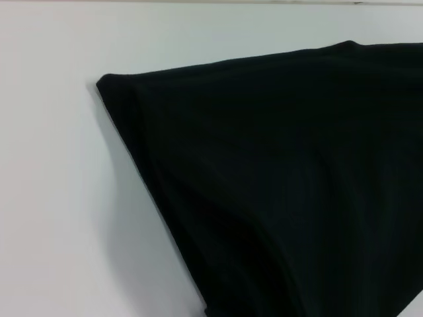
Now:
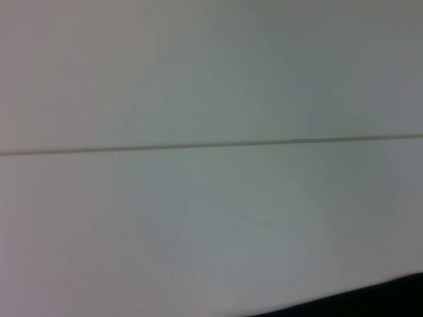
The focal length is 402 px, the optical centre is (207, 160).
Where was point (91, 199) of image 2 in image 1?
out of view
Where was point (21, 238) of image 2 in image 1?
out of view
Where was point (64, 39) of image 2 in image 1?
out of view
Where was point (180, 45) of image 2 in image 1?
out of view
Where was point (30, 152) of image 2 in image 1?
out of view
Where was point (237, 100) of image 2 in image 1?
out of view
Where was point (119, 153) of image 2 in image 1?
out of view
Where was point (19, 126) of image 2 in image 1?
out of view
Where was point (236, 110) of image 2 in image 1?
out of view
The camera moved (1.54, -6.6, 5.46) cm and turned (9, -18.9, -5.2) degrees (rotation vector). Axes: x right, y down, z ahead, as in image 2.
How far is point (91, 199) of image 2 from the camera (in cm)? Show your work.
Same point in image 1: out of view, so can't triangulate
Depth ≈ 25.5 cm
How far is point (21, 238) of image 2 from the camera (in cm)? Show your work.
Same point in image 1: out of view, so can't triangulate
Depth ≈ 23.1 cm
